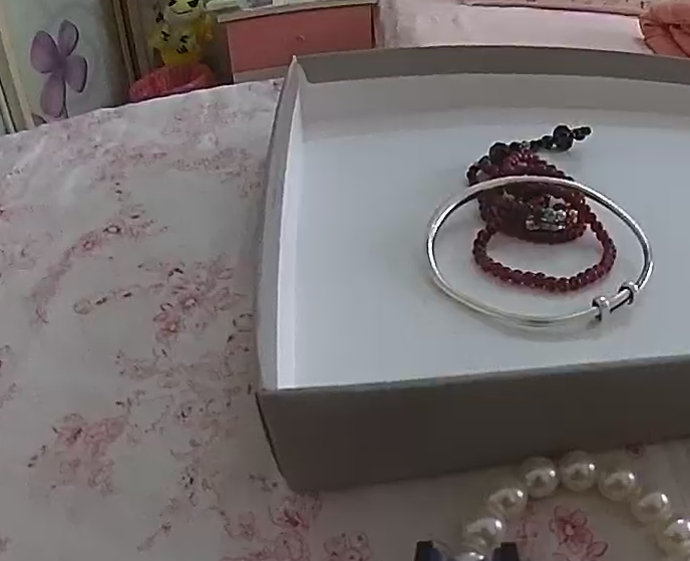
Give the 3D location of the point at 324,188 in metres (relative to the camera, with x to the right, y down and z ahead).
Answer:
(-0.009, -0.036, 0.239)

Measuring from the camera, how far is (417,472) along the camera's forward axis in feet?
0.433

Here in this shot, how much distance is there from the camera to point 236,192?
0.251 metres

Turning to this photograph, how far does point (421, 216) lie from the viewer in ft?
0.716

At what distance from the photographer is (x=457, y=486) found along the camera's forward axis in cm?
13.3

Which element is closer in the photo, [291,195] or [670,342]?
[670,342]

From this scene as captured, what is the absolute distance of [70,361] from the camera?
18.3cm

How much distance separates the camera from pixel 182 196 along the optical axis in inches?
10.03

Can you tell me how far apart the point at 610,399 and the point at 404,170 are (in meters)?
0.147

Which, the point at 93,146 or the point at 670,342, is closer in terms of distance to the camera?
the point at 670,342

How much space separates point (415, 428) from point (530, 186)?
0.395ft

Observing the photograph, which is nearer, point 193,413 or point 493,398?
point 493,398

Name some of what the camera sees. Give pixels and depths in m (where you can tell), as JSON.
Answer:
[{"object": "silver bangle", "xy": [540, 319]}, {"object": "white pearl bracelet", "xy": [665, 534]}, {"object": "dark red bead bracelet", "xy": [540, 234]}, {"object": "grey tray", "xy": [570, 419], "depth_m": 0.123}]

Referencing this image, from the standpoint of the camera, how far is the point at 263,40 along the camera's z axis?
176.9cm

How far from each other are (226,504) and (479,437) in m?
0.062

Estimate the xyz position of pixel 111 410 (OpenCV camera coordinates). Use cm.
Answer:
(-6.8, 3.4, 16.5)

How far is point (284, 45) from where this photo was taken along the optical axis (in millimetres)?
1776

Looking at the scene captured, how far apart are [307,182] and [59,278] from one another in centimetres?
10.3
